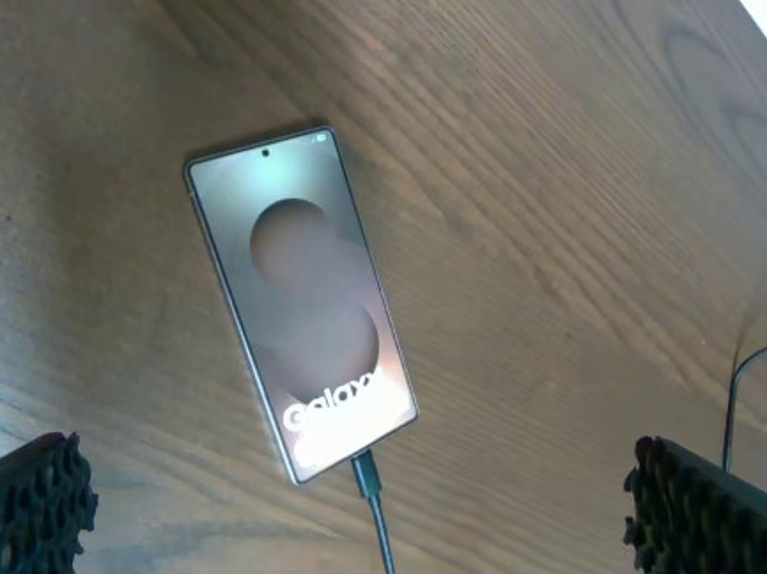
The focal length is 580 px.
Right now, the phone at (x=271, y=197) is 19 centimeters from the gripper tips.
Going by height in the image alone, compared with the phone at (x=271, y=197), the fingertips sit lower.
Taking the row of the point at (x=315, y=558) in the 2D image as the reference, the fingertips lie above it.
